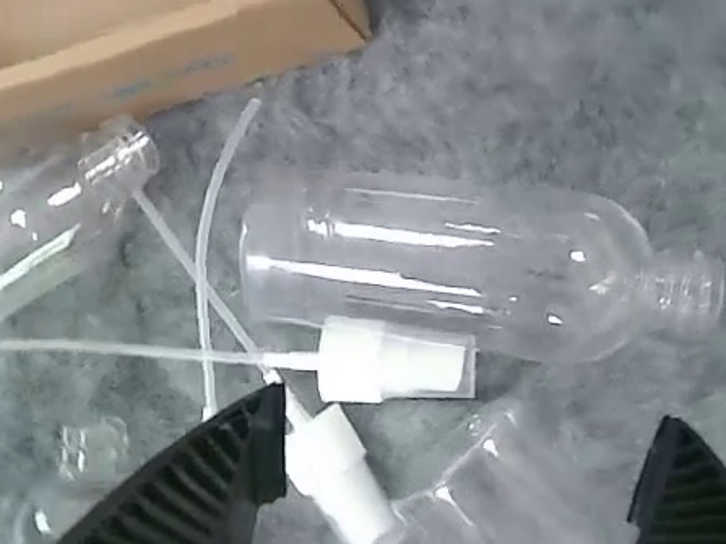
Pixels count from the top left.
1. Can you tell if the surface at (463, 252) is more than 8.3cm away from the camera? Reply YES or NO.
YES
2. Say the depth of the surface at (221, 221). [centimetres] Leave out the unit.
22.6
3. i need the depth for the surface at (463, 528)
[centimetres] Leave out the unit.
21.0
4. Estimate the distance between the camera and the surface at (437, 72). [centimetres] Leave out the unit.
20.7
